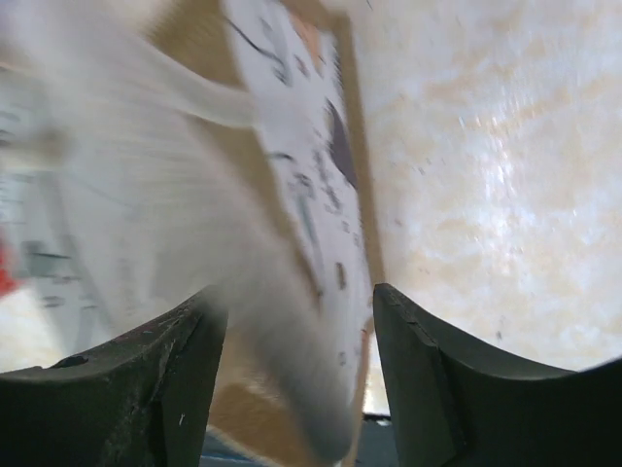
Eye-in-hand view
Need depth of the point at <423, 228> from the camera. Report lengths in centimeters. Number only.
27.5
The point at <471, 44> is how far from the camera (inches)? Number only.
9.1
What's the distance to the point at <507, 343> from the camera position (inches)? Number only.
11.4
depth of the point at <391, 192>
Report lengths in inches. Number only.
10.7
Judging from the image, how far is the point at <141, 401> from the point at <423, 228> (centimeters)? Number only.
23.7
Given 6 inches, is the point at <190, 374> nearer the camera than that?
yes
